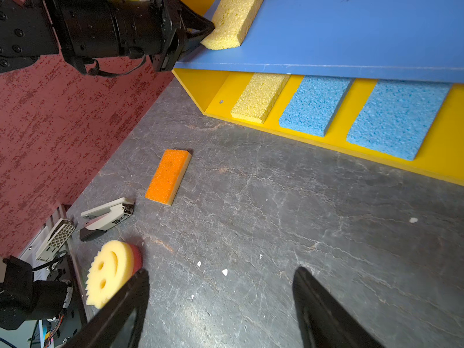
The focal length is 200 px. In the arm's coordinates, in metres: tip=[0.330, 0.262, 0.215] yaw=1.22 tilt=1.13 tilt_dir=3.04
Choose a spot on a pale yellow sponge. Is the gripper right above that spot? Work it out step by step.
Pale yellow sponge: pixel (117, 261)
Going straight down, the gripper lands at: (292, 302)
Gap right in the picture ≈ -0.284 m
Gap up in the picture ≈ 0.059 m
Picture right, in the arm's axes = (cos(yaw), sin(yaw)) = (cos(1.22), sin(1.22)) = (0.344, 0.939)
Picture up, in the arm's axes = (-sin(yaw), cos(yaw)) = (-0.939, 0.344)
Move = gap right × picture right + gap up × picture up = -0.284 × (0.344, 0.939) + 0.059 × (-0.939, 0.344) = (-0.153, -0.246) m
Target = tip + move = (0.330, 0.262) + (-0.153, -0.246) = (0.177, 0.016) m
Distance to move = √((-0.153)² + (-0.246)²) = 0.290 m
Lined up (within 0.02 m)? 0.290 ≥ 0.02, so no
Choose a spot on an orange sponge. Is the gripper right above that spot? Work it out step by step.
Orange sponge: pixel (170, 173)
Going straight down, the gripper lands at: (292, 302)
Gap right in the picture ≈ -0.203 m
Gap up in the picture ≈ 0.220 m
Picture right, in the arm's axes = (cos(yaw), sin(yaw)) = (cos(1.22), sin(1.22)) = (0.344, 0.939)
Picture up, in the arm's axes = (-sin(yaw), cos(yaw)) = (-0.939, 0.344)
Move = gap right × picture right + gap up × picture up = -0.203 × (0.344, 0.939) + 0.220 × (-0.939, 0.344) = (-0.276, -0.115) m
Target = tip + move = (0.330, 0.262) + (-0.276, -0.115) = (0.054, 0.147) m
Distance to move = √((-0.276)² + (-0.115)²) = 0.299 m
Lined up (within 0.02 m)? 0.299 ≥ 0.02, so no
